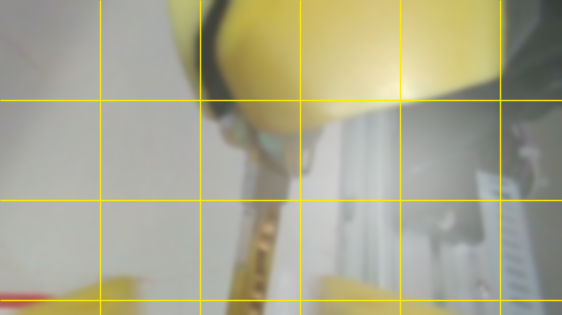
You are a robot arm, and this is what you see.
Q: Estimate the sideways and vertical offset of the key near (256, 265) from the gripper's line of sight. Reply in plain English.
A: You'd go 0.4 cm to the right and 2.0 cm up.
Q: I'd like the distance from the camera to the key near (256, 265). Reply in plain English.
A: Roughly 7.5 cm.
